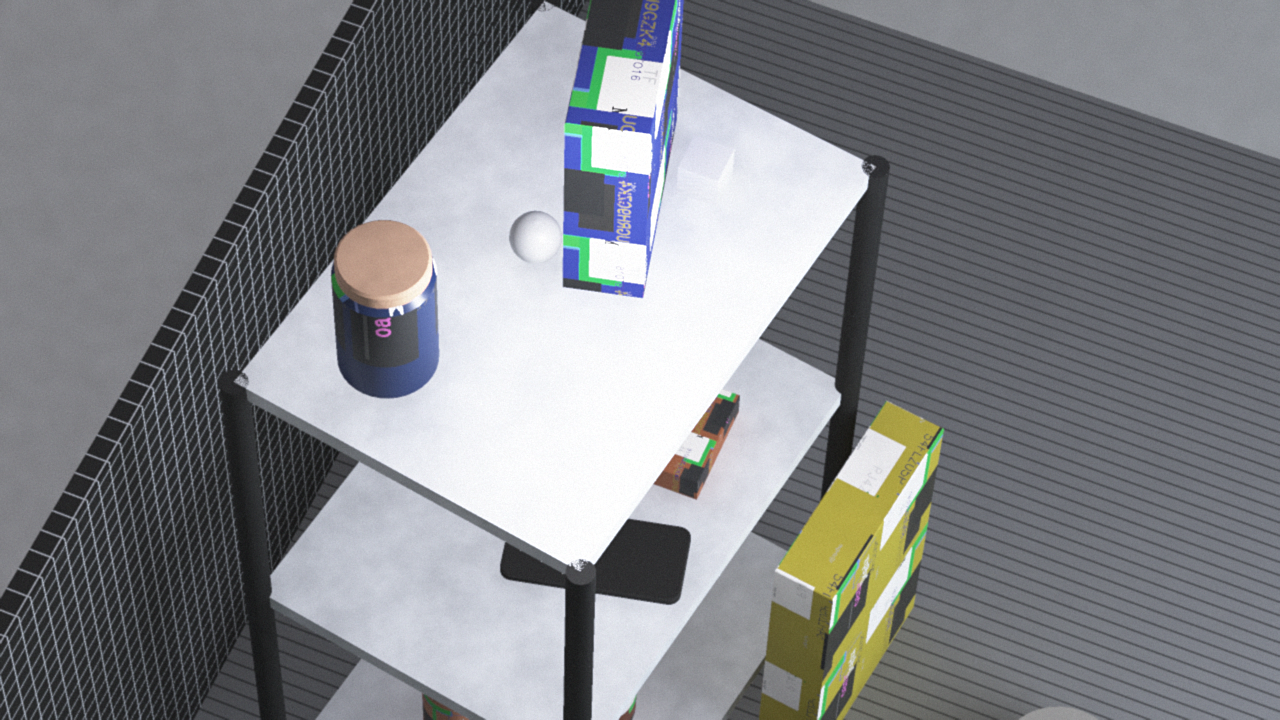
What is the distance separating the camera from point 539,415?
2791 mm

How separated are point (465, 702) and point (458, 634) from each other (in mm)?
62

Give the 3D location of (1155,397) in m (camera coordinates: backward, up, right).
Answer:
(-3.568, -0.035, 0.484)

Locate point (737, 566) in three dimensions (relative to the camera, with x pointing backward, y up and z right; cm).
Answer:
(-343.6, -18.7, 8.8)

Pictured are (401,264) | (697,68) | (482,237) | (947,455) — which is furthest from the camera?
(697,68)

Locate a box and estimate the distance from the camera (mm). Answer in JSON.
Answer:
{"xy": [619, 142], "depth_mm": 2692}

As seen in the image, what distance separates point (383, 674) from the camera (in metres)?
3.366

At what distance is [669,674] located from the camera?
337.3 cm

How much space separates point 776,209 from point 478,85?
25.7cm

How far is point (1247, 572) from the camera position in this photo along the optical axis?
346.5cm

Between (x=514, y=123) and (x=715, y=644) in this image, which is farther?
(x=715, y=644)

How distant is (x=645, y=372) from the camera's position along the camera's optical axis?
2.814m

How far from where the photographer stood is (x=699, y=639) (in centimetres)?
339.3

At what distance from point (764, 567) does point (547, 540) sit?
0.729 meters

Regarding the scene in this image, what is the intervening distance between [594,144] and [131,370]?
6.700 ft

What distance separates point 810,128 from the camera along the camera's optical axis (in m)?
3.732

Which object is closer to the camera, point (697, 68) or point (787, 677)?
point (787, 677)

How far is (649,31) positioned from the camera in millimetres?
2732
